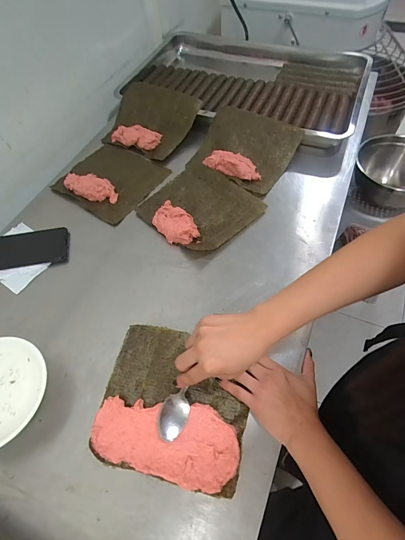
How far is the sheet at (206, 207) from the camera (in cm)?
60.5
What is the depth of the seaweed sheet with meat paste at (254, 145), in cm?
67.7
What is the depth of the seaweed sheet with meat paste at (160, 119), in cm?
75.0
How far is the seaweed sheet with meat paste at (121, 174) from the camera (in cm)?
66.8
